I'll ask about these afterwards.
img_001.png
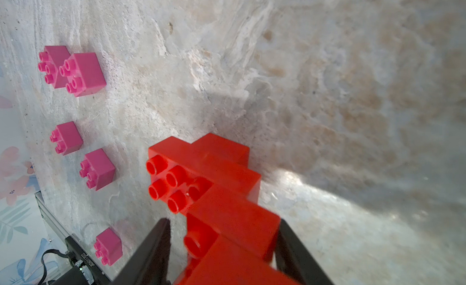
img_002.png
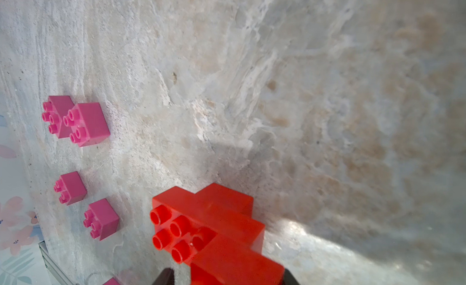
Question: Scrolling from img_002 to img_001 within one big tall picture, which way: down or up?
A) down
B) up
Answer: A

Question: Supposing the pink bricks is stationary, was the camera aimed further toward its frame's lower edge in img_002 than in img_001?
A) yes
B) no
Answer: B

